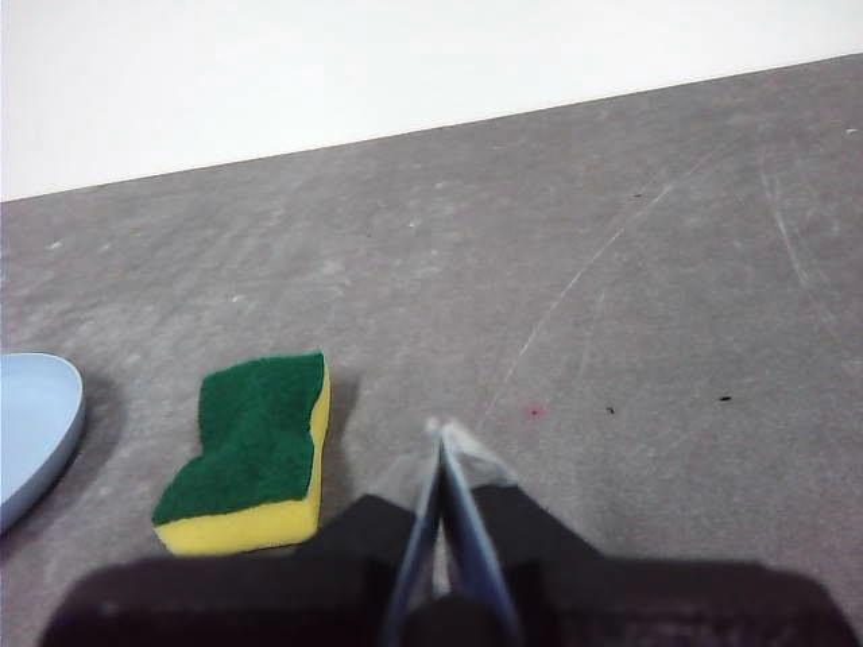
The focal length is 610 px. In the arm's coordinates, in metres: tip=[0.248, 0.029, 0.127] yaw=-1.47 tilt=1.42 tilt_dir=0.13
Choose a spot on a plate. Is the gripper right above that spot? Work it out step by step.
Plate: at (34, 425)
Going straight down, the gripper lands: below the picture
Offset right in the picture ≈ -0.268 m
Offset up in the picture ≈ 0.188 m
Picture right, in the arm's axes = (cos(yaw), sin(yaw)) = (cos(-1.47), sin(-1.47)) = (0.101, -0.995)
Picture up, in the arm's axes = (-sin(yaw), cos(yaw)) = (0.995, 0.101)
Move = offset right × picture right + offset up × picture up = -0.268 × (0.101, -0.995) + 0.188 × (0.995, 0.101) = (0.160, 0.286) m
Target = tip + move = (0.248, 0.029) + (0.160, 0.286) = (0.408, 0.315) m
Length of the move = √(0.160² + 0.286²) = 0.328 m
Lined up (within 0.02 m)? 0.328 ≥ 0.02, so no
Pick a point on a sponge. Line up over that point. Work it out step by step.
Sponge: at (252, 449)
Going straight down, the gripper lands: below the picture
Offset right in the picture ≈ -0.098 m
Offset up in the picture ≈ 0.104 m
Picture right, in the arm's axes = (cos(yaw), sin(yaw)) = (cos(-1.47), sin(-1.47)) = (0.101, -0.995)
Picture up, in the arm's axes = (-sin(yaw), cos(yaw)) = (0.995, 0.101)
Move = offset right × picture right + offset up × picture up = -0.098 × (0.101, -0.995) + 0.104 × (0.995, 0.101) = (0.094, 0.108) m
Target = tip + move = (0.248, 0.029) + (0.094, 0.108) = (0.342, 0.137) m
Length of the move = √(0.094² + 0.108²) = 0.143 m
Already lined up (within 0.02 m)? 0.143 ≥ 0.02, so no
